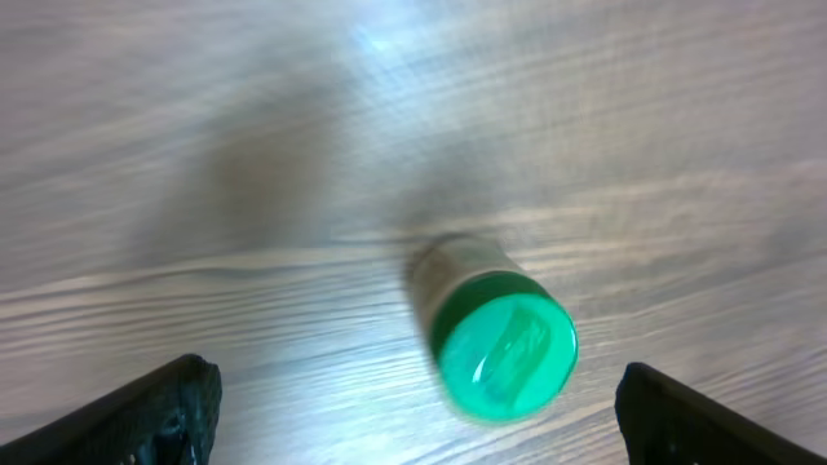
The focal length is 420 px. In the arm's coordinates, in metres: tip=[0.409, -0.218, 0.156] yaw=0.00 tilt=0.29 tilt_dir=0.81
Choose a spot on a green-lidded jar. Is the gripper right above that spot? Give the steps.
Green-lidded jar: pixel (500, 333)
Going straight down, the gripper lands at: (359, 225)
Gap right in the image ≈ 0.054 m
Gap up in the image ≈ -0.031 m
Image right, in the arm's axes = (cos(yaw), sin(yaw)) = (cos(0.00), sin(0.00)) = (1.000, 0.000)
Image up, in the arm's axes = (-sin(yaw), cos(yaw)) = (0.000, 1.000)
Move = gap right * image right + gap up * image up = 0.054 * (1.000, 0.000) + (-0.031) * (0.000, 1.000) = (0.054, -0.031) m
Target = tip + move = (0.409, -0.218) + (0.054, -0.031) = (0.463, -0.249) m
Length of the move = sqrt(0.054^2 + (-0.031)^2) = 0.062 m
Lined up (within 0.02 m)? 0.062 >= 0.02, so no
